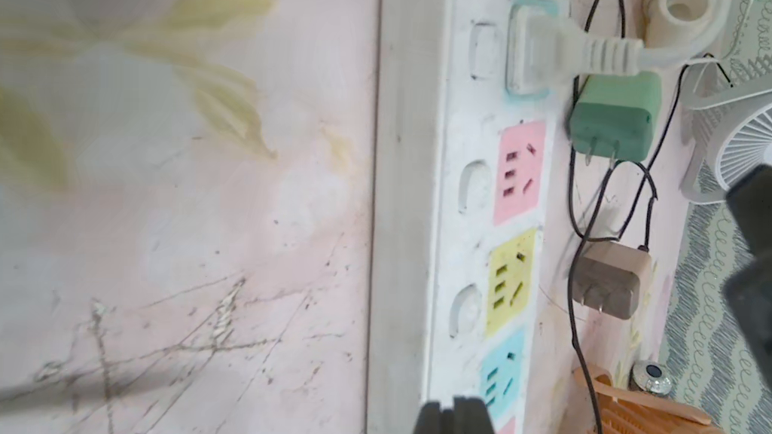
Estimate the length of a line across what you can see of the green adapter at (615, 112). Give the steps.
Actual span ~ 4.2 cm
Opposite edges: (576, 106), (657, 119)
Span in the image = sqrt((657 - 576)**2 + (119 - 106)**2) = 82 px
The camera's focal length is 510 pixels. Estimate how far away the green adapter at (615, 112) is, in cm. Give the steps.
Distance from the camera = focal length * actual span / span in the image = 510 * 4.2 / 82 = 26.1 cm
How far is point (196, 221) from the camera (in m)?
0.123
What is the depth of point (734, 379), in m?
0.637
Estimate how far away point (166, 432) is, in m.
0.126
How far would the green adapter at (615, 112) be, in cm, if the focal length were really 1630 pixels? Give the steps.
Distance from the camera = focal length * actual span / span in the image = 1630 * 4.2 / 82 = 83.5 cm
